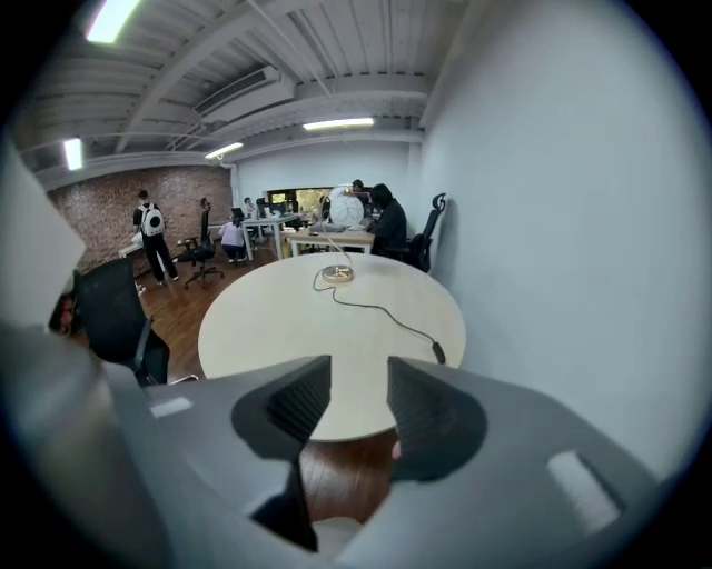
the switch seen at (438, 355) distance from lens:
0.369 meters
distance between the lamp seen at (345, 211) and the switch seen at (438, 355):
0.537 meters
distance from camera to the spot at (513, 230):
0.621 meters
